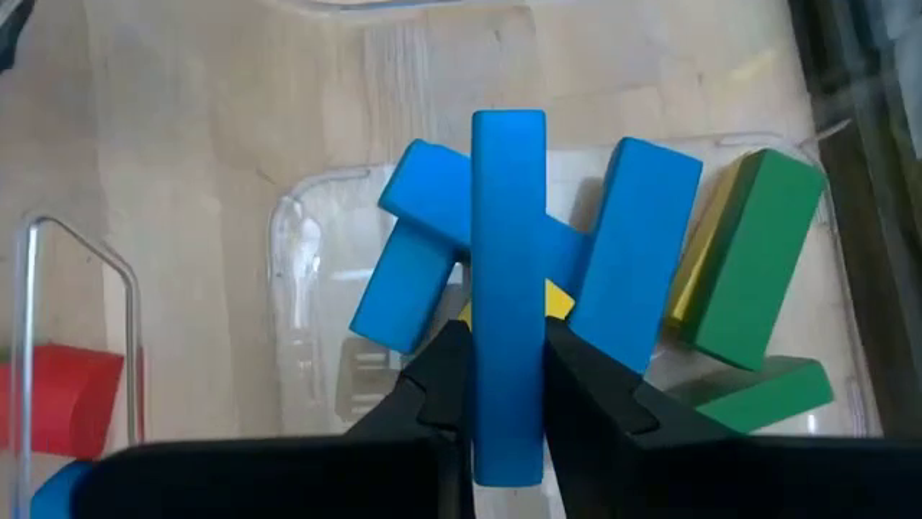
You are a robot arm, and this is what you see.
**Question:** If objects were handed over in order from the top of the image to the bottom, which of the long blue block near column 401, row 296 or the thin blue block near column 651, row 180 would be handed over first?
**Answer:** The thin blue block.

**Question:** Once the picture is given a quarter turn to the left, is the long green block near column 751, row 261 positioned higher or lower than the long blue block near column 401, row 296?
**Answer:** Higher.

**Question:** If I put my fingers on the left side of the yellow block near column 558, row 302, from the camera's view, are they between the yellow block near column 558, row 302 and the long green block near column 751, row 261?
**Answer:** No.

**Question:** Split the photo with one vertical cut so the thin blue block near column 651, row 180 and the long blue block near column 401, row 296 land in different parts: is the thin blue block near column 651, row 180 in the left or right part?
**Answer:** Right.

